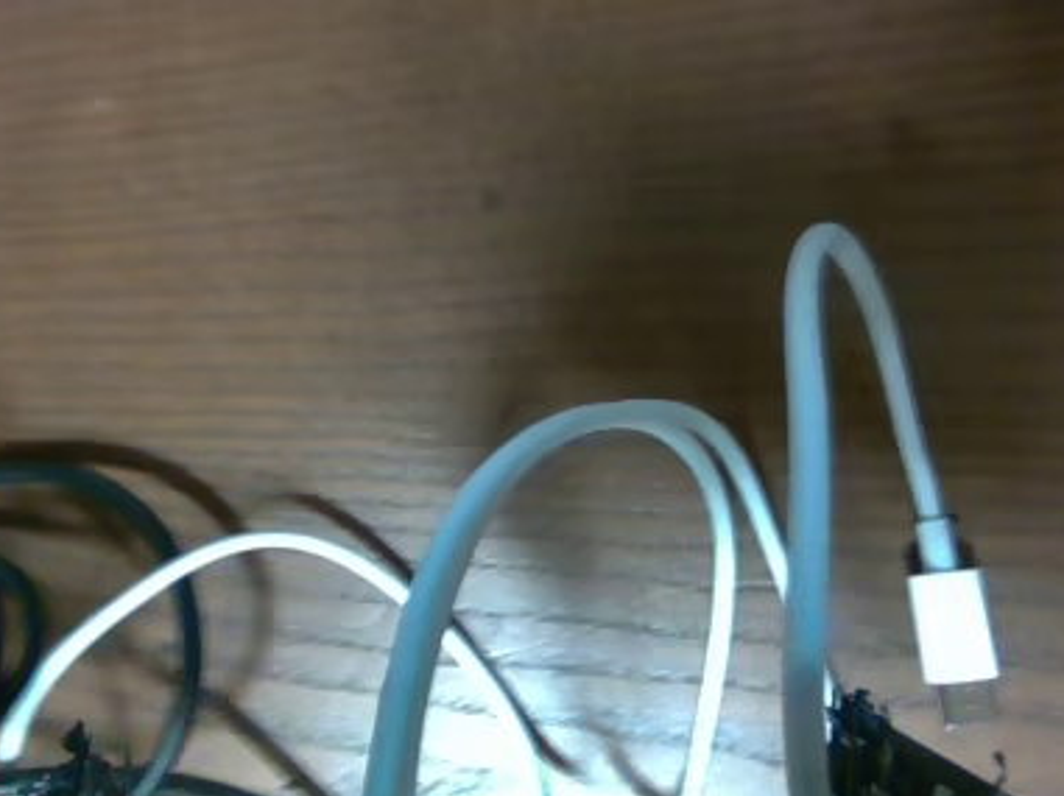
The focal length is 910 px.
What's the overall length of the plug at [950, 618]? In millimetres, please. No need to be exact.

33

